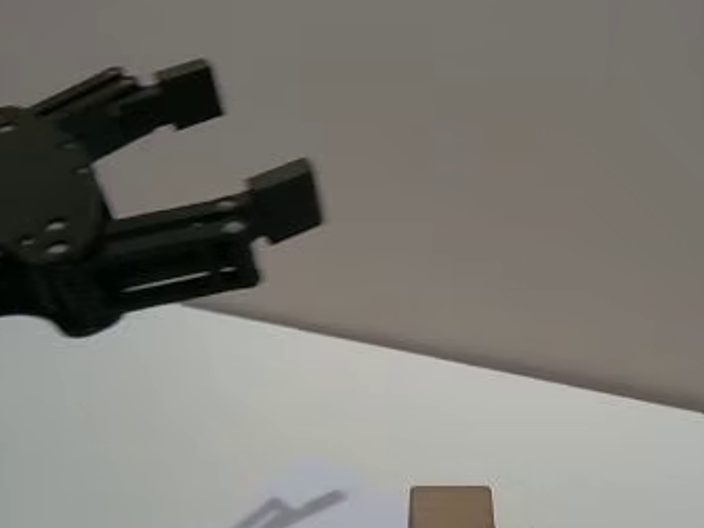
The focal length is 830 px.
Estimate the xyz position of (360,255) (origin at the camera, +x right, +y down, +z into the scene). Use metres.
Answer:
(0.006, -0.004, 0.531)

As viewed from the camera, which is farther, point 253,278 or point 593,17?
point 593,17

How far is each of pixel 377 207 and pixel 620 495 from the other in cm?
22.1

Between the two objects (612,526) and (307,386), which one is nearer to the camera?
(612,526)

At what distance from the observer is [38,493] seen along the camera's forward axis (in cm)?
47.5

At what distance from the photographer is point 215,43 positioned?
517mm

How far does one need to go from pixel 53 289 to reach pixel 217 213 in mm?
46

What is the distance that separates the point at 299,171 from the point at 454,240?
10.38 inches

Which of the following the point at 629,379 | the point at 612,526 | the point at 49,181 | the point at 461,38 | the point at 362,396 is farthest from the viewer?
the point at 362,396

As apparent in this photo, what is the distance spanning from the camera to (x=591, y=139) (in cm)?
40.2

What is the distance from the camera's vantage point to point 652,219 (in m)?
0.40

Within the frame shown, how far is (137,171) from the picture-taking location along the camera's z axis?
24.60 inches

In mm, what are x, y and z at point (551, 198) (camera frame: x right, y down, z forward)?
(104, -34, 430)

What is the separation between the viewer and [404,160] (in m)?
0.48

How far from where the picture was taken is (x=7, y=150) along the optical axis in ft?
0.81

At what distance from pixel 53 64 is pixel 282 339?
0.25 meters

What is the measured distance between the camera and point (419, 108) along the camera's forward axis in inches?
17.82

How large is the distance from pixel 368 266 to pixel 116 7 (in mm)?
225

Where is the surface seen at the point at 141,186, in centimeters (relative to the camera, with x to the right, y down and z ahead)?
(-15.2, -5.5, 63.1)

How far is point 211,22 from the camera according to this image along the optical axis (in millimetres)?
510

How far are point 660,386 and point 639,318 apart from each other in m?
0.04

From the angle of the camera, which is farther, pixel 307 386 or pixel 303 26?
pixel 307 386

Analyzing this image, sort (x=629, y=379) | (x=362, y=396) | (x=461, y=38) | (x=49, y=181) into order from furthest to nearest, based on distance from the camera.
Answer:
1. (x=362, y=396)
2. (x=629, y=379)
3. (x=461, y=38)
4. (x=49, y=181)
